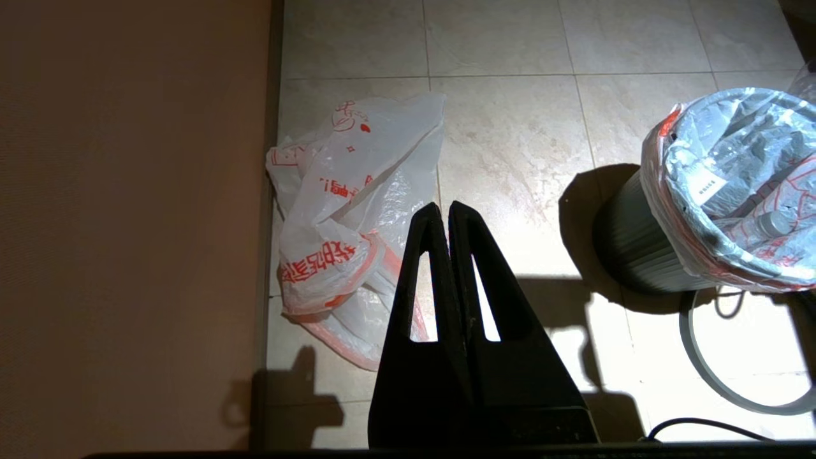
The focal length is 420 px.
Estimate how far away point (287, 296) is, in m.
0.582
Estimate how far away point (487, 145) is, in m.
0.895
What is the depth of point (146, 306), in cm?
35.9
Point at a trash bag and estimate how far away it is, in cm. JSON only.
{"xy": [352, 174], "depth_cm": 55.8}
